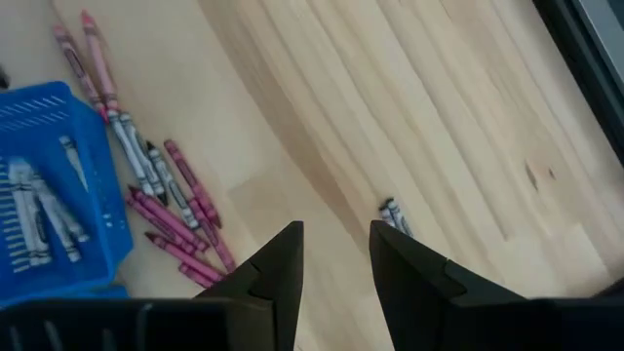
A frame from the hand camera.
**Question:** Suppose you trimmed away the right half of the picture. Would most of the magenta crayon at (x=148, y=201) remain?
**Answer:** Yes

**Question:** For the magenta crayon at (x=148, y=201) to be deleted by the crop, which half of the frame should be trimmed off, left or right?
**Answer:** Left

